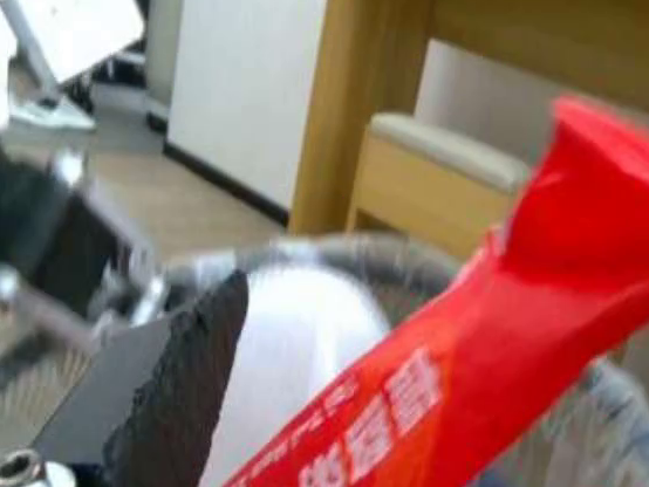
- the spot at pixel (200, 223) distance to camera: 1.91m
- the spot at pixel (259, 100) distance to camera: 2.21m
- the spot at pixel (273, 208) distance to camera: 2.16m
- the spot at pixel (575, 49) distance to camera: 1.36m
